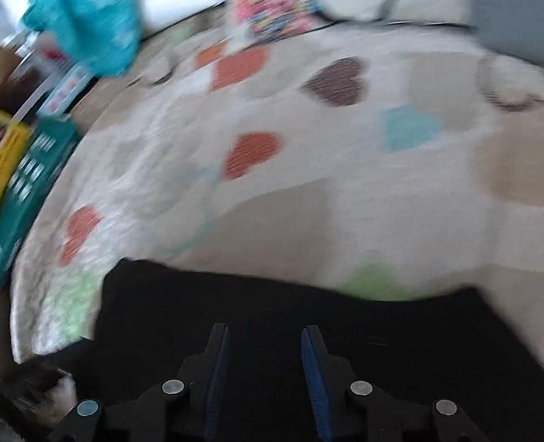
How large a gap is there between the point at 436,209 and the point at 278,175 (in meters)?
0.132

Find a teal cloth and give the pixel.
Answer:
[86,15]

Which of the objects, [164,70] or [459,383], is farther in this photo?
[164,70]

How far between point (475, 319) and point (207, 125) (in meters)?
0.327

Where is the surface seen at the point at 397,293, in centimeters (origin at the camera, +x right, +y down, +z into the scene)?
(7.4, 4.1, 15.3)

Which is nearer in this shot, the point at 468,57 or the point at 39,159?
the point at 468,57

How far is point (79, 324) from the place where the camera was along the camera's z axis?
250mm

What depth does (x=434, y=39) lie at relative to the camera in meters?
0.247

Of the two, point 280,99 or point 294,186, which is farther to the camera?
point 280,99

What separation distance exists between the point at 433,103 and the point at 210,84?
0.965 feet

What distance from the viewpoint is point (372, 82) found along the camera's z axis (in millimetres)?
255

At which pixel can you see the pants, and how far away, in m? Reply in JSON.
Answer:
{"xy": [315, 309], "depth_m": 0.133}

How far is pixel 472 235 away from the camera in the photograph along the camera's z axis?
0.483 feet

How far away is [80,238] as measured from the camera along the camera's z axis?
32.4 centimetres

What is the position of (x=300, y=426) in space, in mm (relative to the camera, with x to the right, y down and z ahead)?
(14, 92, 105)

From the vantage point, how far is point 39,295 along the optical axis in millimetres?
306

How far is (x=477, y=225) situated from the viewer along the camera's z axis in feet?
0.487

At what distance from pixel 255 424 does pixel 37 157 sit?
0.556 metres

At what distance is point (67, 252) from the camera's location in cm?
32.4
